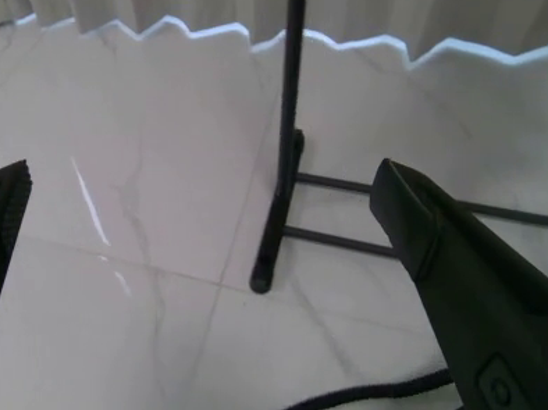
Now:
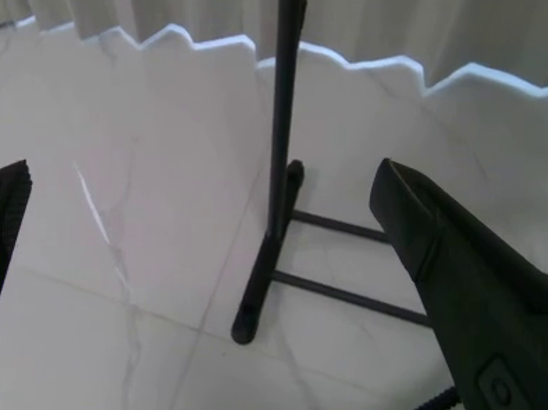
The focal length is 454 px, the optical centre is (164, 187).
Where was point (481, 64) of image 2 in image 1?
[459, 39]
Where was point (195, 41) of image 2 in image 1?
[191, 30]
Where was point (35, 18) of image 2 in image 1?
[36, 16]
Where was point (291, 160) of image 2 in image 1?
[294, 131]
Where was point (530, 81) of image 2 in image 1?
[503, 50]
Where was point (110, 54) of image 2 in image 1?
[110, 46]
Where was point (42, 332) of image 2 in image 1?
[69, 298]
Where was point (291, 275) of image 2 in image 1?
[301, 229]
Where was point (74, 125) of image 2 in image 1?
[82, 111]
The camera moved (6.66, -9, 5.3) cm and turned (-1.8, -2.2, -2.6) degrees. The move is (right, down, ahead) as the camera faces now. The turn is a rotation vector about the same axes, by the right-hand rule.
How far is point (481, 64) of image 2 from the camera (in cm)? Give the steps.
Match in image 1: (459, 39)
Lens distortion: too large to triangulate
Depth by eye ≈ 103.5 cm
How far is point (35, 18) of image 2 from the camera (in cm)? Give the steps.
Match in image 1: (36, 16)
Lens distortion: small
Corrected for the turn = (36, 16) rotated by (1.8, 2.2, 2.6) degrees = (61, -4)
Shift in x = 61 - 35 = 26 px
Pixels from centre = 61 - 164 = -103 px
Depth = (focal length · move right - pixels from centre · move ahead) / shift = (454 · 6.66 - (-103) · 5.3) / 26 = (3023.64 - (-545.9)) / 26 = 3569.54 / 26 = 137.3 cm
